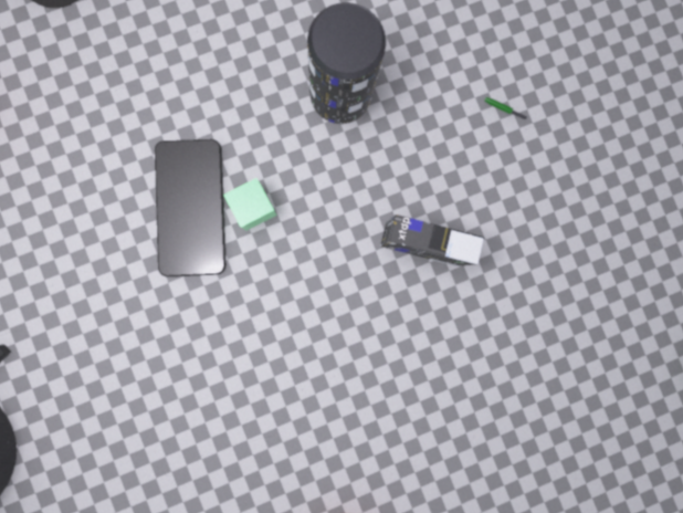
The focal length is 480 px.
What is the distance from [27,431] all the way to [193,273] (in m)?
0.231

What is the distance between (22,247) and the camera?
1.610 feet

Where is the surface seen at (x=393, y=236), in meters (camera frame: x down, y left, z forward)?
(-0.019, -0.049, 0.441)

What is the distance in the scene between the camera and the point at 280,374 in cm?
49.7

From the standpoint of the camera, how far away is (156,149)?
0.494 metres

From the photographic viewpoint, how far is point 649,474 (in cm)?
51.1

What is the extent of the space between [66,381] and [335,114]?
0.387 m

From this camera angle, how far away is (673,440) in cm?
51.4

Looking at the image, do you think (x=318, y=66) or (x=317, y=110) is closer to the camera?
(x=318, y=66)

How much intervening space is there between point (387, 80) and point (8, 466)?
0.549 m

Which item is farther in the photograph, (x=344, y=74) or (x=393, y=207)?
(x=393, y=207)

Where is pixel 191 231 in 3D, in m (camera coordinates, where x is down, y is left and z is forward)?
(-0.026, 0.155, 0.492)

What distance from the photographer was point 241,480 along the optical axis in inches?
19.29

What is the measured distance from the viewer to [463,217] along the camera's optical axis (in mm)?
515

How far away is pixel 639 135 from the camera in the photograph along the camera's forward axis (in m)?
0.529

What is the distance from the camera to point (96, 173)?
1.634 feet

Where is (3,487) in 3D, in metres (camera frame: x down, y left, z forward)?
(0.227, 0.332, 0.468)

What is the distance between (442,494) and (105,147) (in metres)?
0.508

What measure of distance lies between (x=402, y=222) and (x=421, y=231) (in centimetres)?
1.9

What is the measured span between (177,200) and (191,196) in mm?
15

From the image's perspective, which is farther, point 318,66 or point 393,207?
point 393,207
